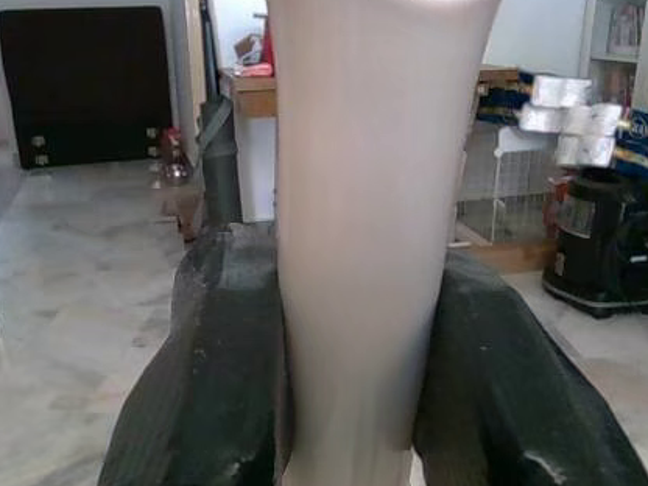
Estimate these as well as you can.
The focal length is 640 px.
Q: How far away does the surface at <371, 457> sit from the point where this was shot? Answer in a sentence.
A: As far as I can tell, the surface at <371, 457> is 87 mm from the camera.
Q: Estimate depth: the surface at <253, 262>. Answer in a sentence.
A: From the viewpoint of this photo, the surface at <253, 262> is 84 mm away.
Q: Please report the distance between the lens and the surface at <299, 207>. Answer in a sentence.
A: Seen from the camera, the surface at <299, 207> lies at a depth of 71 mm.
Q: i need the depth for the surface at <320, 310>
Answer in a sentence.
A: The surface at <320, 310> has a depth from the camera of 74 mm.
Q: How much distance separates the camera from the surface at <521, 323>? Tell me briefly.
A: The depth of the surface at <521, 323> is 75 mm.
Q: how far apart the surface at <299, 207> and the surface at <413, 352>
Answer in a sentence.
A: The distance from the surface at <299, 207> to the surface at <413, 352> is 23 mm.
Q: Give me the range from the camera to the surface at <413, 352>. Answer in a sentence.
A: In camera coordinates, the surface at <413, 352> has a depth of 79 mm.
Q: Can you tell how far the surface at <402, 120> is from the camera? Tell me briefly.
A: The depth of the surface at <402, 120> is 64 mm.
